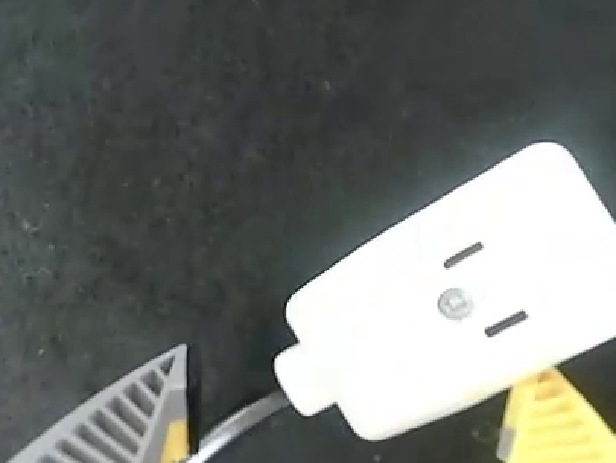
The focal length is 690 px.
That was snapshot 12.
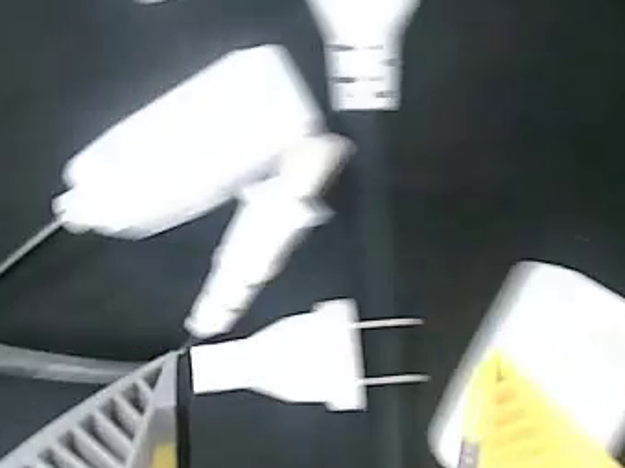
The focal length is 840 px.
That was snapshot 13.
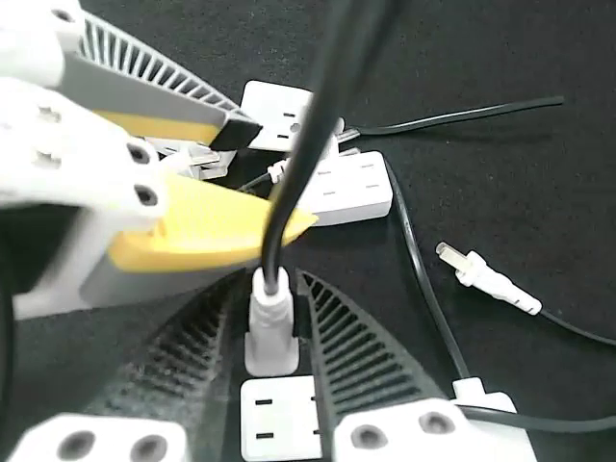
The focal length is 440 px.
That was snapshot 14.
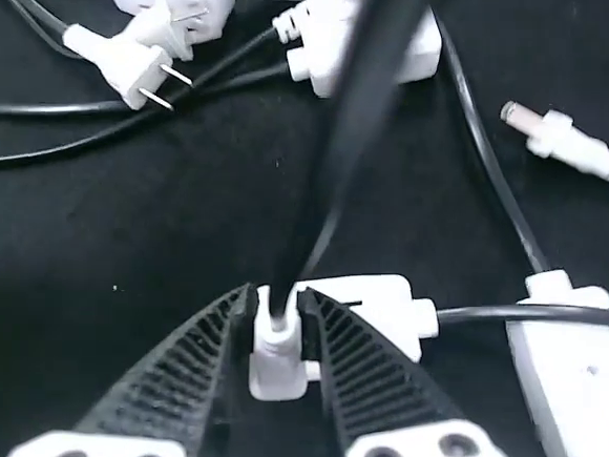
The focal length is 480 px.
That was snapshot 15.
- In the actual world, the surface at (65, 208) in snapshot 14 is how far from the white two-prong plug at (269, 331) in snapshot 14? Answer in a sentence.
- The surface at (65, 208) in snapshot 14 and the white two-prong plug at (269, 331) in snapshot 14 sit about 6.2 cm from each other.
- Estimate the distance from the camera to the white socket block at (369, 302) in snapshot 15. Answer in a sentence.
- The picture puts the white socket block at (369, 302) in snapshot 15 at a depth of 14.3 cm.
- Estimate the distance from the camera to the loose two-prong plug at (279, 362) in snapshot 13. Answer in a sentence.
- The camera is separated from the loose two-prong plug at (279, 362) in snapshot 13 by 18.8 cm.
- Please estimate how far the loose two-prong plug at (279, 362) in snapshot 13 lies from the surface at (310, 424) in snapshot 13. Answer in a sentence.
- The estimated distance from the surface at (310, 424) in snapshot 13 to the loose two-prong plug at (279, 362) in snapshot 13 is 2.0 cm.
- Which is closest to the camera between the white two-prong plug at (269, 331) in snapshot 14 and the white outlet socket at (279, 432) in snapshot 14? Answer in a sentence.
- Weighing the white two-prong plug at (269, 331) in snapshot 14 against the white outlet socket at (279, 432) in snapshot 14 for camera distance, the nearer is the white two-prong plug.
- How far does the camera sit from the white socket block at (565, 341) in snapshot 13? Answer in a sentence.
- The camera's distance to the white socket block at (565, 341) in snapshot 13 comes out to 19.5 cm.
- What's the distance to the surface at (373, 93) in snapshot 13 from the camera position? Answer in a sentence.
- Measured from the camera, the surface at (373, 93) in snapshot 13 is 20.0 cm away.
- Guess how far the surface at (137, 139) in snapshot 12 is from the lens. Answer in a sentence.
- The depth at the surface at (137, 139) in snapshot 12 is 13.0 cm.
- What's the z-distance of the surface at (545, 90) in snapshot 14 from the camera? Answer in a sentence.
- Looking through the camera, the surface at (545, 90) in snapshot 14 is about 27.3 cm away.
